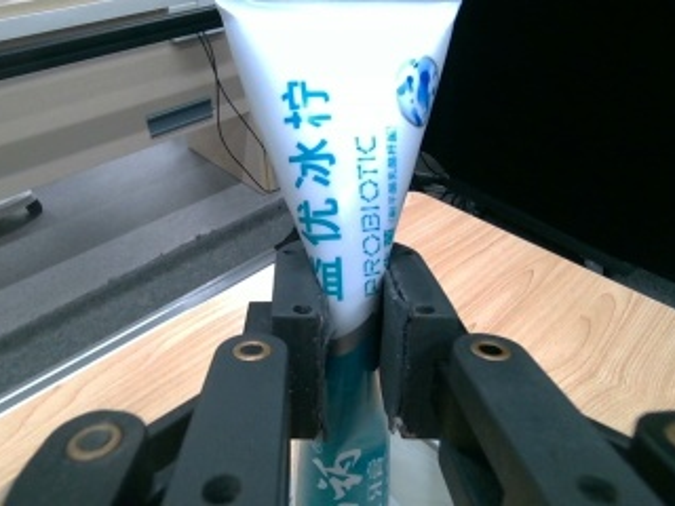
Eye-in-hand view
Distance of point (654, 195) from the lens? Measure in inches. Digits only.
42.1
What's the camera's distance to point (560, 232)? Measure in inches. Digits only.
51.5
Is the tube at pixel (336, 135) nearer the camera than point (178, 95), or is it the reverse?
tube at pixel (336, 135)
